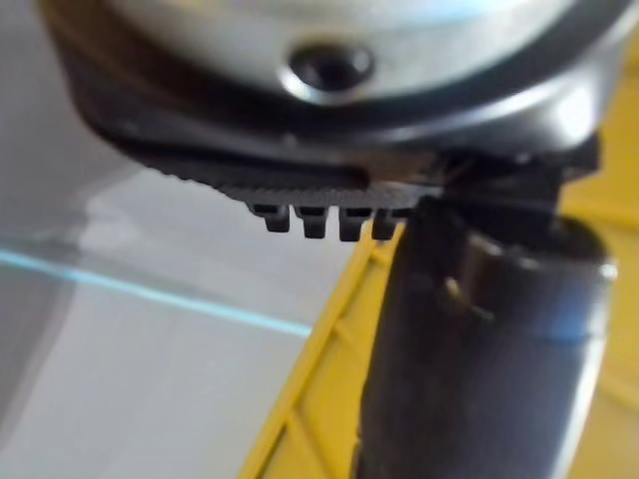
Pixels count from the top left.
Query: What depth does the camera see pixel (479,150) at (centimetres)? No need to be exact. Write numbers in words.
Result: Five centimetres.
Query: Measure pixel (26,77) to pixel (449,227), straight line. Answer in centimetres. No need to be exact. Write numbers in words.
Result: Twenty-two centimetres.
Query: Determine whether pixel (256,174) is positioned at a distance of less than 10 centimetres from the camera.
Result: Yes.
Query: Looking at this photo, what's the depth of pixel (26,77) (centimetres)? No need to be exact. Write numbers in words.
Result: Fifteen centimetres.
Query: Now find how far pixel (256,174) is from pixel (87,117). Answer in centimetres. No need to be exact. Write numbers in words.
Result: Three centimetres.
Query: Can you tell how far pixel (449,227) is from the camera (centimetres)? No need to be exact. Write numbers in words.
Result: Five centimetres.
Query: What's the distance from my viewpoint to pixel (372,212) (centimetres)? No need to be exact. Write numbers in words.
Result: Eleven centimetres.
